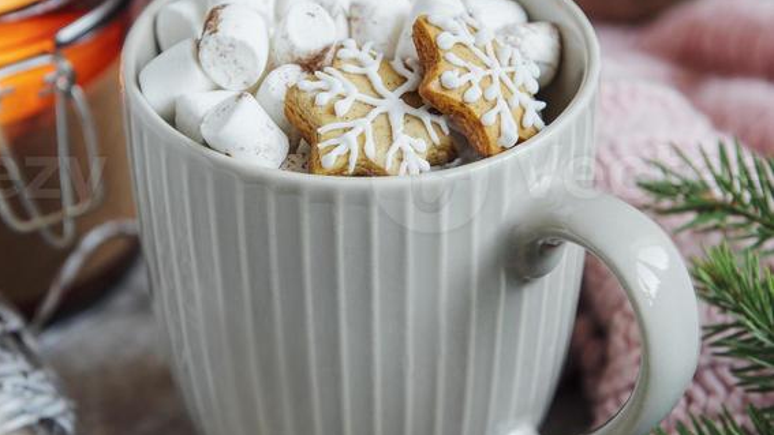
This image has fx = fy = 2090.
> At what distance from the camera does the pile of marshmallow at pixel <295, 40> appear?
42.8cm
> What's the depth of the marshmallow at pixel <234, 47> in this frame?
41.9cm
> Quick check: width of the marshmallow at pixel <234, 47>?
1.4cm
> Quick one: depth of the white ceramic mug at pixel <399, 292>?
41.1cm
